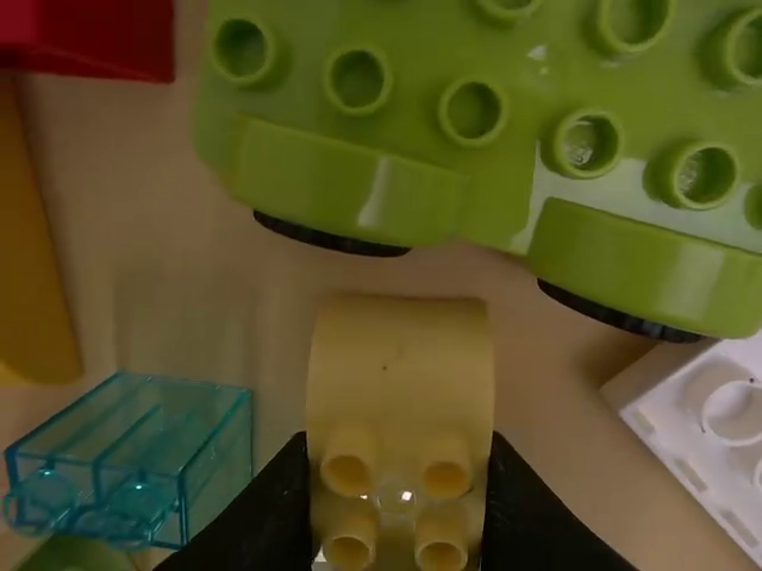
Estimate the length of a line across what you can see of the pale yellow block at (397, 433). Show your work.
Actual size ≈ 3.2 cm
Opposite edges: (307, 433), (491, 433)
Size in pixels = 491 - 307 = 184 px
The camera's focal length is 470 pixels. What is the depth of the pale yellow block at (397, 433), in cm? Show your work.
Depth = focal length × actual size / size in pixels = 470 × 3.2 / 184 = 8.2 cm
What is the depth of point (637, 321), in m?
0.068
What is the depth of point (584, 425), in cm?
9.9
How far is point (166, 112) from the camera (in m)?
0.089
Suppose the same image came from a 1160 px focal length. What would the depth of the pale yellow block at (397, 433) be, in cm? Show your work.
Depth = focal length × actual size / size in pixels = 1160 × 3.2 / 184 = 20.2 cm
